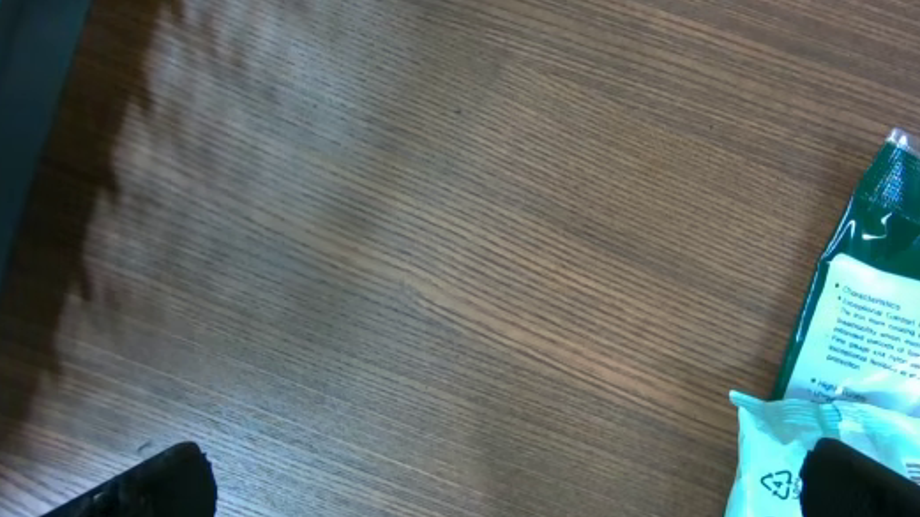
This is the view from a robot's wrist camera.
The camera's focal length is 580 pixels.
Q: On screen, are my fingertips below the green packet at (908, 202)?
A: Yes.
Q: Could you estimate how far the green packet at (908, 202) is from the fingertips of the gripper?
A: Roughly 7.4 inches.
